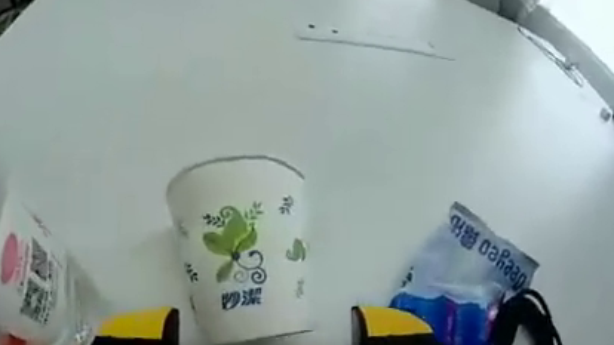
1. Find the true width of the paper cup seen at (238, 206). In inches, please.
2.2 in
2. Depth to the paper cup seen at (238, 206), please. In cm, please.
13.1 cm
